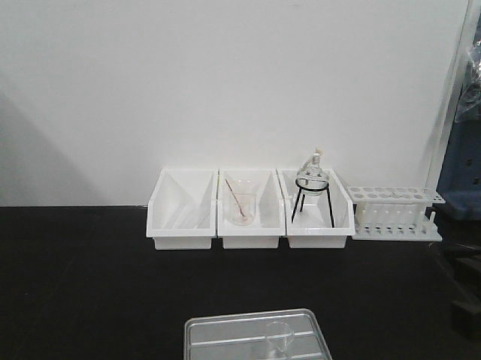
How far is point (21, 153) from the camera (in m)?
0.982
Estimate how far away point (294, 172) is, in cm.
101.0
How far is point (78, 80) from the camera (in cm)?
92.0
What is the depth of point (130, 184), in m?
1.031
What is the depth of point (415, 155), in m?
1.012
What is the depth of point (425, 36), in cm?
88.2
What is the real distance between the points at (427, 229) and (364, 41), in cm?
48.8
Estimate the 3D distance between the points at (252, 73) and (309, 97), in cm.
15.8
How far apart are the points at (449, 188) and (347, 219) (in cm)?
37.0
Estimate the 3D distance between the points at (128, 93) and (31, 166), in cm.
34.3
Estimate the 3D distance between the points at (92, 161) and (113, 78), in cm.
23.8
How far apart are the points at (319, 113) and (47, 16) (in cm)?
68.8
